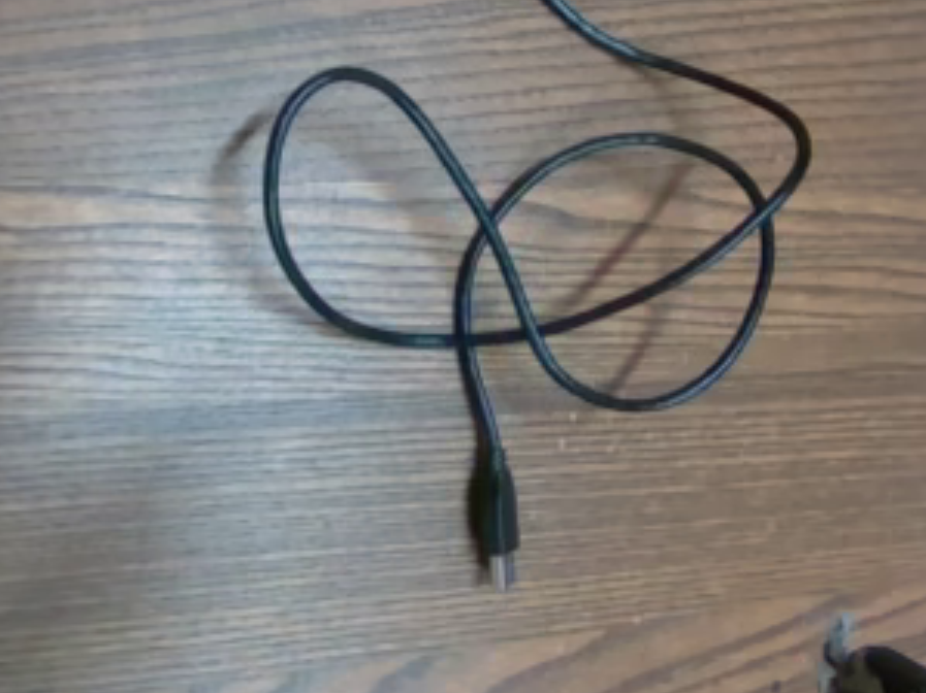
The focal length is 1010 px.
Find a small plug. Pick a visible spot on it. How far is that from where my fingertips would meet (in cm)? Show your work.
Where the fingertips would meet: at (339, 685), depth ≈ 9.5 cm
Small plug: at (493, 496), depth ≈ 35.3 cm
Ahead = object depth - fingertip depth = 35.3 - 9.5 = 25.8 cm
Right of the fingertips ≈ 5.1 cm
Down from the fingertips ≈ 2.5 cm
Straight-line distance = sqrt(ahead^2 + right^2 + down^2) = sqrt(25.8^2 + 5.1^2 + 2.5^2) = 26.4 cm
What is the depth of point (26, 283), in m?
0.315
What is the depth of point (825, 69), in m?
0.411
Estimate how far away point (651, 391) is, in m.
0.381
